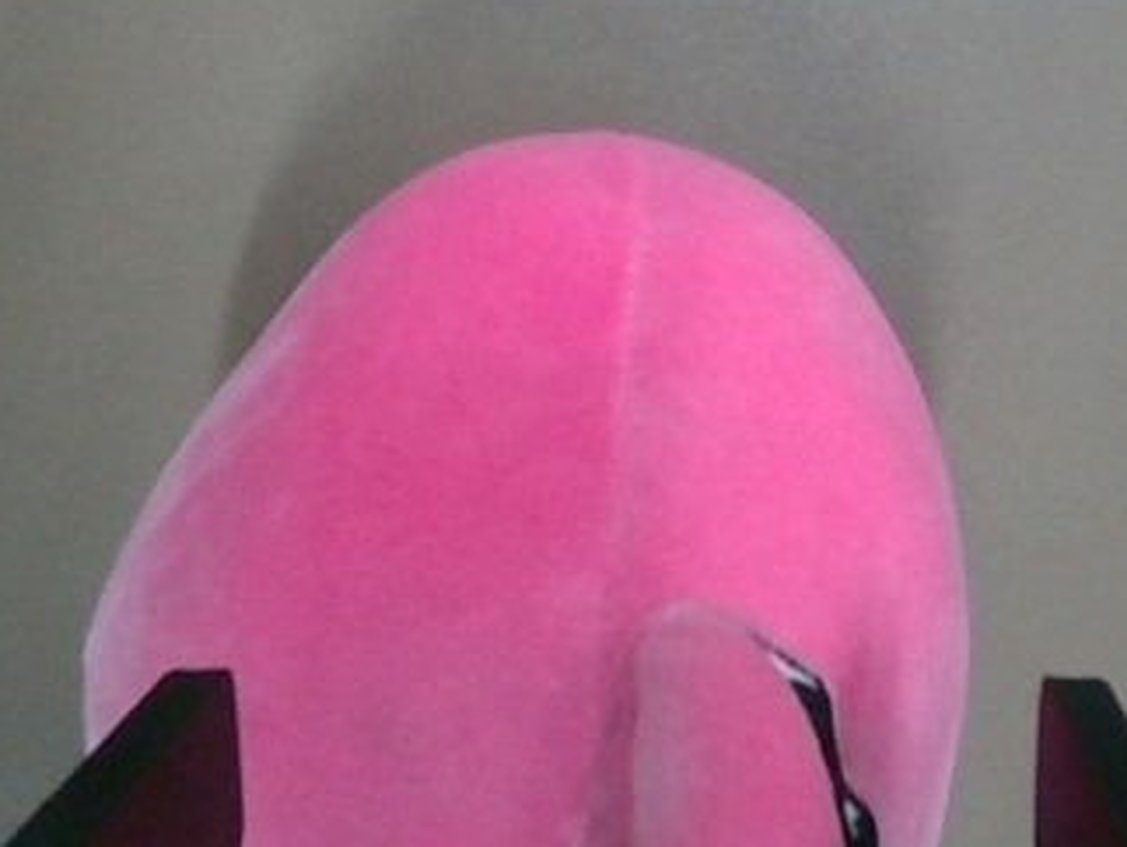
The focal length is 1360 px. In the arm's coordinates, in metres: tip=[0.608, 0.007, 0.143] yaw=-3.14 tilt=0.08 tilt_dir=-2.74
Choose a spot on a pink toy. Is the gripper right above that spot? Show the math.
Pink toy: pixel (544, 586)
Where the gripper would land: (643, 762)
Error right in the image: about -0.013 m
Error up in the image: about 0.017 m
Image right, in the arm's axes = (cos(yaw), sin(yaw)) = (cos(-3.14), sin(-3.14)) = (-1.000, -0.002)
Image up, in the arm's axes = (-sin(yaw), cos(yaw)) = (0.002, -1.000)
Move = error right * image right + error up * image up = -0.013 * (-1.000, -0.002) + 0.017 * (0.002, -1.000) = (0.013, -0.017) m
Target = tip + move = (0.608, 0.007) + (0.013, -0.017) = (0.621, -0.010) m
Distance to move = sqrt(0.013^2 + (-0.017)^2) = 0.021 m
Lined up (within 0.02 m)? 0.021 >= 0.02, so no
